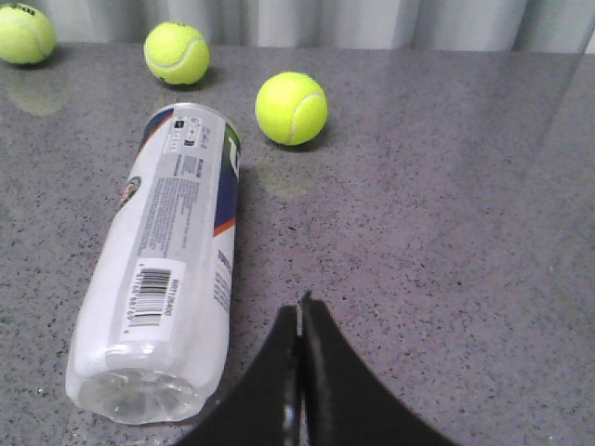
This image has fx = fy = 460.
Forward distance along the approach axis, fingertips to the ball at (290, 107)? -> Roughly 0.310 m.
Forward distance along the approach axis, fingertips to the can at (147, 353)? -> Roughly 0.066 m.
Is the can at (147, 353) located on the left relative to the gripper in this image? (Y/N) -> Y
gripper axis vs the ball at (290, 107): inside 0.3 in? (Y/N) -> N
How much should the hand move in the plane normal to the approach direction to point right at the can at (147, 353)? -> Left 0.067 m; down 0.055 m.
